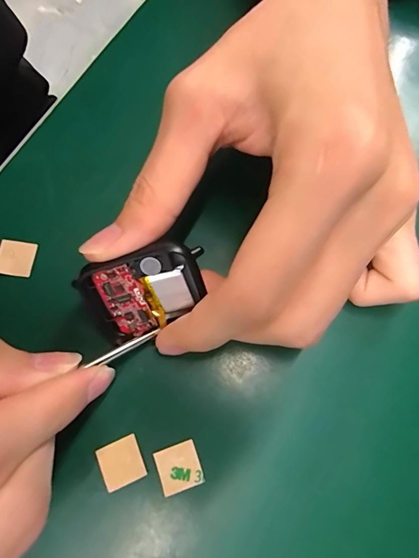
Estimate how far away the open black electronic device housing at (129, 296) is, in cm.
13.3
